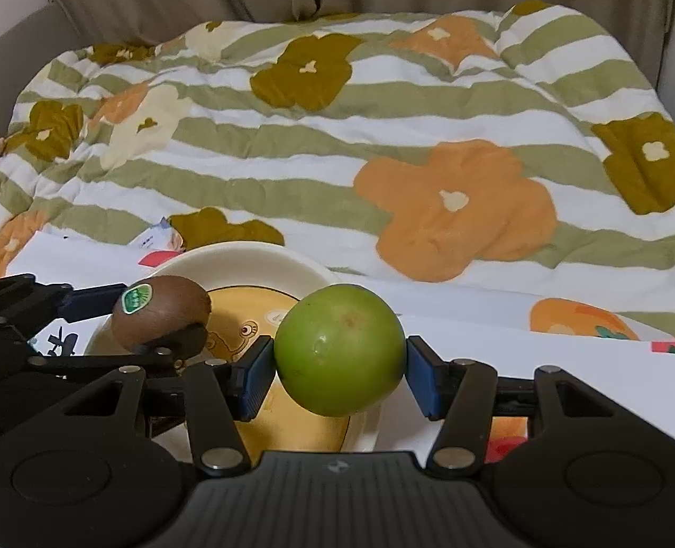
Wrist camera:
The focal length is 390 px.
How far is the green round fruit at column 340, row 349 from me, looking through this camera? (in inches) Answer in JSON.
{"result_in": 4.8}

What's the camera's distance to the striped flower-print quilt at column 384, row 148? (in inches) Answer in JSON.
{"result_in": 23.4}

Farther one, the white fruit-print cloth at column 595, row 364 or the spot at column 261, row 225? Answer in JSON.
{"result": "spot at column 261, row 225"}

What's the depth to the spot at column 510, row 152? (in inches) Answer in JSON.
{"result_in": 20.5}

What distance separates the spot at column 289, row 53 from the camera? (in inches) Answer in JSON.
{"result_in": 31.7}

